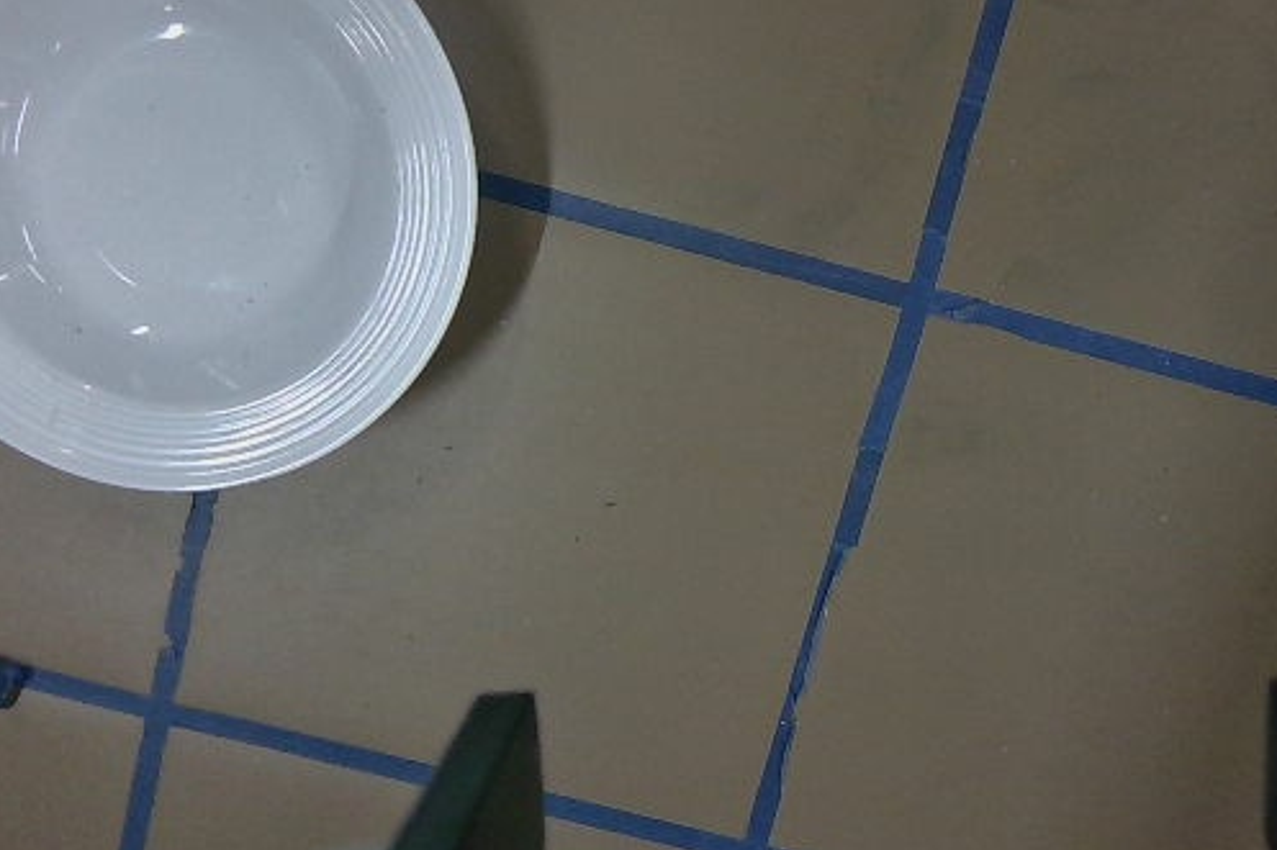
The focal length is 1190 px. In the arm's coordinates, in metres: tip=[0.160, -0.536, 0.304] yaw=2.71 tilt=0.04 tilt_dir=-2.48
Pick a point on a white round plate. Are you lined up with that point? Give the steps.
White round plate: pixel (199, 165)
Spot straight below the gripper: (828, 385)
Gap right in the image ≈ -0.233 m
Gap up in the image ≈ 0.089 m
Image right, in the arm's axes = (cos(yaw), sin(yaw)) = (cos(2.71), sin(2.71)) = (-0.908, 0.418)
Image up, in the arm's axes = (-sin(yaw), cos(yaw)) = (-0.418, -0.908)
Move = gap right × image right + gap up × image up = -0.233 × (-0.908, 0.418) + 0.089 × (-0.418, -0.908) = (0.174, -0.178) m
Goal = tip + move = (0.160, -0.536) + (0.174, -0.178) = (0.334, -0.714) m
Distance to move = √(0.174² + (-0.178)²) = 0.249 m
Lined up (within 0.02 m)? 0.249 ≥ 0.02, so no
